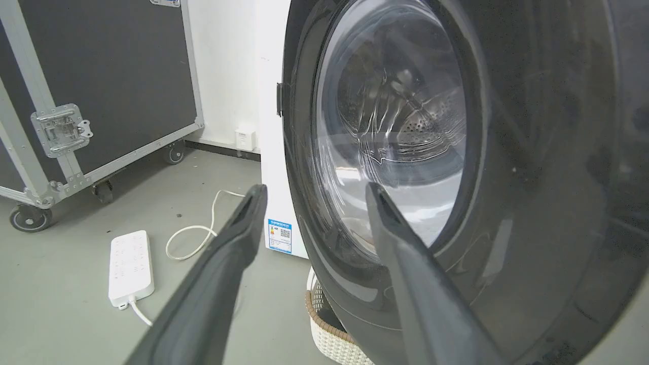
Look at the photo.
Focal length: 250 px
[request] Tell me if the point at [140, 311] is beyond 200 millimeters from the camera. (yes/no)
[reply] yes
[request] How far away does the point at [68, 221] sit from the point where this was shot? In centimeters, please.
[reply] about 81.9 centimeters
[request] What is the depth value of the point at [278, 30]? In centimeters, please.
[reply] about 44.2 centimeters
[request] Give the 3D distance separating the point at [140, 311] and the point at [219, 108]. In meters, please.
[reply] about 0.917 meters
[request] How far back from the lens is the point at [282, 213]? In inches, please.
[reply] about 25.3 inches
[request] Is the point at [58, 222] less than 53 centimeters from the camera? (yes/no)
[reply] no
